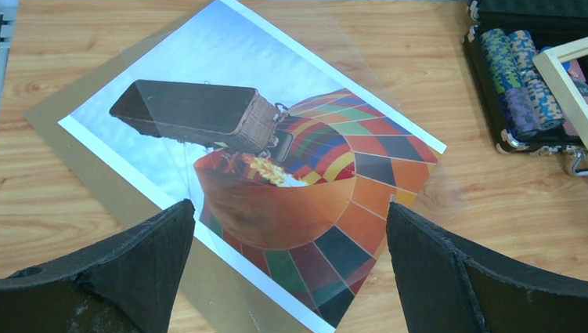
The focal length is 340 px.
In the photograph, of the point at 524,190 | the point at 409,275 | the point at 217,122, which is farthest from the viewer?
the point at 524,190

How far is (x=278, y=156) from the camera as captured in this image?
42.2 cm

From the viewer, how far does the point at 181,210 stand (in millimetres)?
132

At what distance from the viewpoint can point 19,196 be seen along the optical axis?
36.2 centimetres

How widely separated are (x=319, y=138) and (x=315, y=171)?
0.153ft

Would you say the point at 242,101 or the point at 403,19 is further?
the point at 403,19

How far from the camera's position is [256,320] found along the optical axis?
347mm

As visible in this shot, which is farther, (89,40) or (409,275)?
(89,40)

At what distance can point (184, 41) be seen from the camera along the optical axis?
469 millimetres

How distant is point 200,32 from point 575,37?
1.932 feet

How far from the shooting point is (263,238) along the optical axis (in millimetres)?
381

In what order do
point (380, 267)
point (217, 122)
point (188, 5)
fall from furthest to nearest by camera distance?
point (188, 5), point (217, 122), point (380, 267)

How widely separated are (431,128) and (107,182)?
422 millimetres

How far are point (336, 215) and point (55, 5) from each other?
47.6 centimetres

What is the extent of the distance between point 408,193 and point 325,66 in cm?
21.1

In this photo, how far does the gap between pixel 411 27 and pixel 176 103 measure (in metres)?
0.386

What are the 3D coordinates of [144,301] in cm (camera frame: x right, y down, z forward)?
(-4.4, 4.0, 9.9)

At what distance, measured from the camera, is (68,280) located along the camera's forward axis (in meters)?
0.066

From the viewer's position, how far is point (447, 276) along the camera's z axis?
3.62 inches

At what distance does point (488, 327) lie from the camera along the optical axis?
74mm

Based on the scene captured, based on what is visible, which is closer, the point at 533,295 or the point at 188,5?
the point at 533,295

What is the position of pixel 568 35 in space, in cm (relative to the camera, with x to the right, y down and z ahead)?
(44.1, -21.0, 54.2)

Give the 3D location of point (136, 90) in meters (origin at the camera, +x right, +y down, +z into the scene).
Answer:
(-0.201, -0.097, 0.429)
